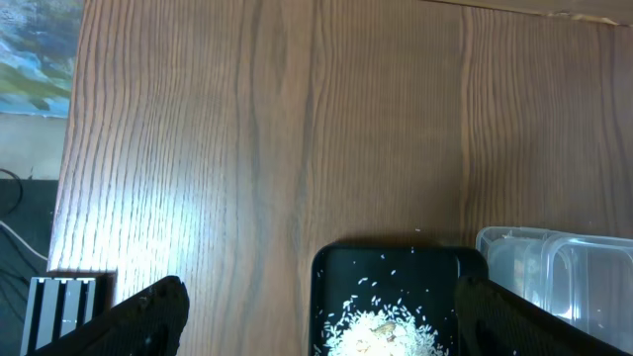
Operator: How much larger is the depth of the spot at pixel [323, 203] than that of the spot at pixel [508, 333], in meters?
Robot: Close to 0.297m.
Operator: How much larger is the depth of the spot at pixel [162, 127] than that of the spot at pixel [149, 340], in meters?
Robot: Close to 0.275m.
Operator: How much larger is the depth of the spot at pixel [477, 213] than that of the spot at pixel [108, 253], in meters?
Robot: Close to 0.054m.
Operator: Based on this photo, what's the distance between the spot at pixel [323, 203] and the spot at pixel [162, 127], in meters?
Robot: Best guess: 0.199m.
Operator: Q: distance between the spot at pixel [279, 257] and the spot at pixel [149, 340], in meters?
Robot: approx 0.279m
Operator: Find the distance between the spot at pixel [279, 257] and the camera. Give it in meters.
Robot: Estimated at 0.356m.
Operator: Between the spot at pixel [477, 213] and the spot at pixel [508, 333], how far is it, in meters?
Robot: Around 0.352m, point to point.
